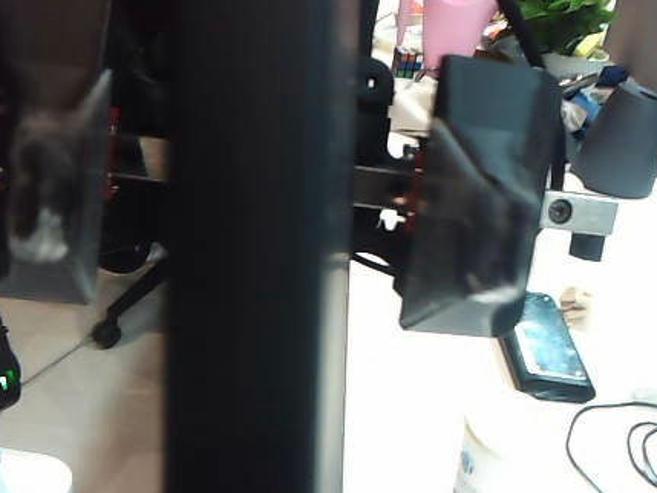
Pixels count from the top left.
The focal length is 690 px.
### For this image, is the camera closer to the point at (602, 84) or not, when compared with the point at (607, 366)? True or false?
False

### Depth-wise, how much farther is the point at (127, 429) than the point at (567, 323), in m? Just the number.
0.772

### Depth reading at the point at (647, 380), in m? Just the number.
0.761

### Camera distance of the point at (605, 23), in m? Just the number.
1.549

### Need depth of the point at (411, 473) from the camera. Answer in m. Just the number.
0.607

